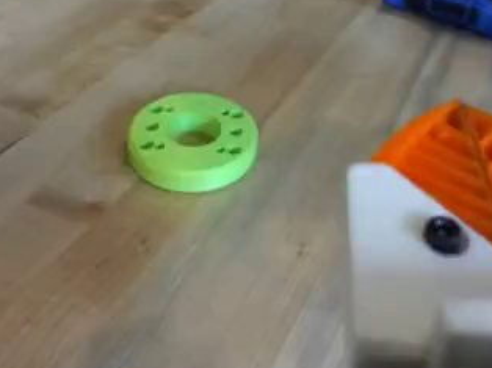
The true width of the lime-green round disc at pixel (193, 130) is 3.4 inches.
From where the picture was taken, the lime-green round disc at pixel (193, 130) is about 16.5 inches away.
